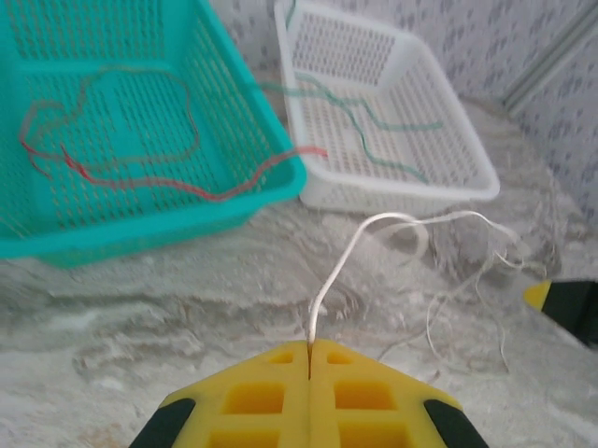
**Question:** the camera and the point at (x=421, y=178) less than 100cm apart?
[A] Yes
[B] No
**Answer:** A

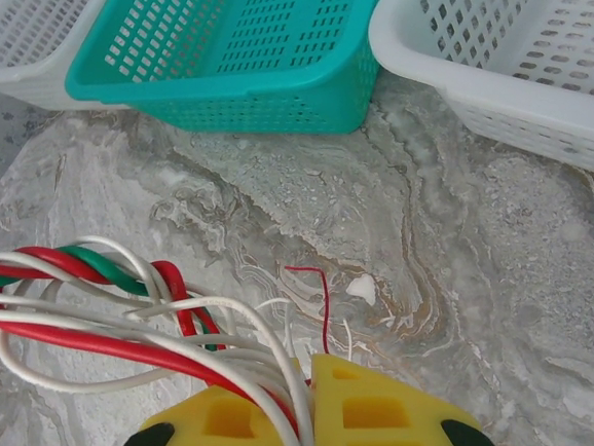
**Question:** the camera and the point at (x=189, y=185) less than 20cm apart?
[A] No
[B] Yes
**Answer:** A

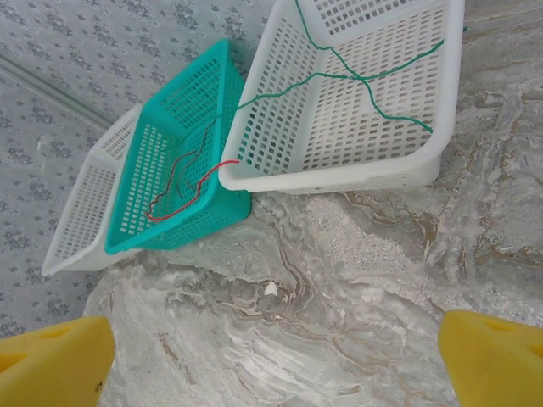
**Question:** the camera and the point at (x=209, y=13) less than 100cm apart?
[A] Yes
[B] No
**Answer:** A

